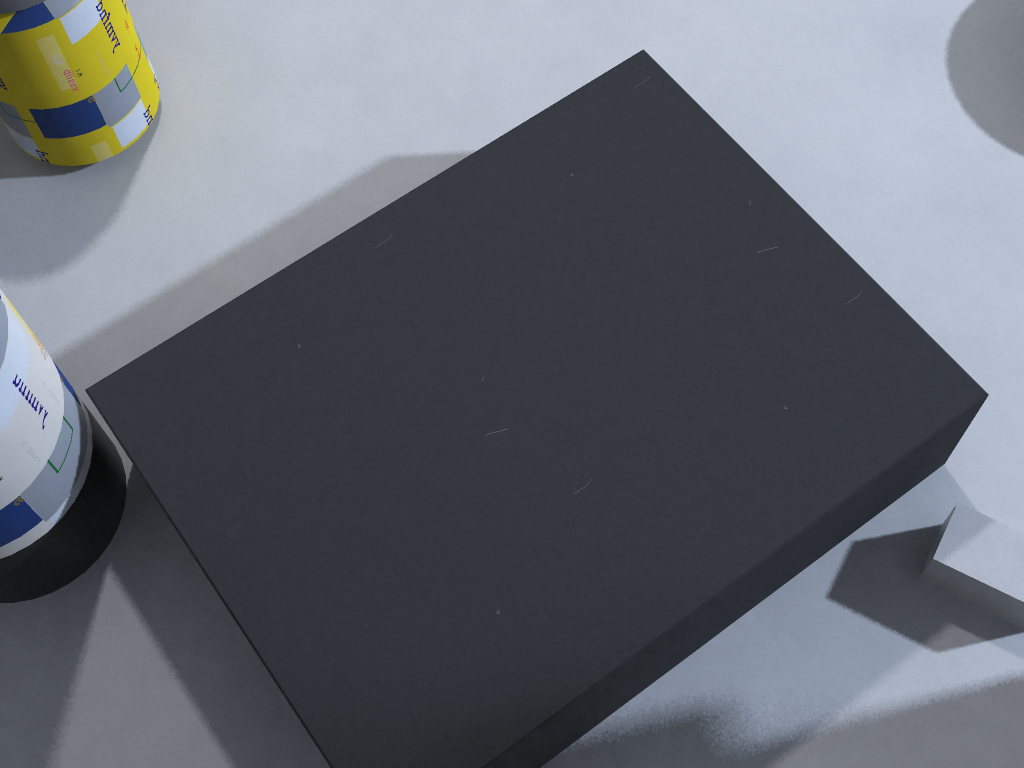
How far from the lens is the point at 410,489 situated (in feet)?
1.399

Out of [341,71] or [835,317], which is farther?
[341,71]

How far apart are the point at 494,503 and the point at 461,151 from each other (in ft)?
0.613

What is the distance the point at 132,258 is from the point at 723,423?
0.249 metres

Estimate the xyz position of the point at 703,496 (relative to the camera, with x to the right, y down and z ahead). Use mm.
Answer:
(59, 35, 422)

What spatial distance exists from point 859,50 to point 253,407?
0.992 ft

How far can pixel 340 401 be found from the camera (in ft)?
1.447

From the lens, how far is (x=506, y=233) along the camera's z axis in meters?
0.467

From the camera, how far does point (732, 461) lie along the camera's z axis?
0.427 meters

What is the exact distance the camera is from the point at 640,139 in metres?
0.483

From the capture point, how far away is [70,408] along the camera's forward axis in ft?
1.438

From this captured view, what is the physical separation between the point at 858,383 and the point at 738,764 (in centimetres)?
13.0

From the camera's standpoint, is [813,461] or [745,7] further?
[745,7]

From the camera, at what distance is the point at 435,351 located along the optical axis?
1.470 feet

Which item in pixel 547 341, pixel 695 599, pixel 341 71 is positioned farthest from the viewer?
pixel 341 71

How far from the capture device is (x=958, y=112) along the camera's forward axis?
555 millimetres

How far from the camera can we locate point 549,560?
0.415 meters

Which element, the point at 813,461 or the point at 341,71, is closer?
the point at 813,461

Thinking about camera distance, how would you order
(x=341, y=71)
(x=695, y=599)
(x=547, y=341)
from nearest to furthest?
(x=695, y=599), (x=547, y=341), (x=341, y=71)

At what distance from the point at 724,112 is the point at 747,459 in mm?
189

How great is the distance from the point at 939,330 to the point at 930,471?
0.062 m

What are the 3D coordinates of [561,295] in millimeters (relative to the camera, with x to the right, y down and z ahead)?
(17, -30, 456)

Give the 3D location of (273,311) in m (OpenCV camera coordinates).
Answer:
(-0.080, -0.024, 0.457)
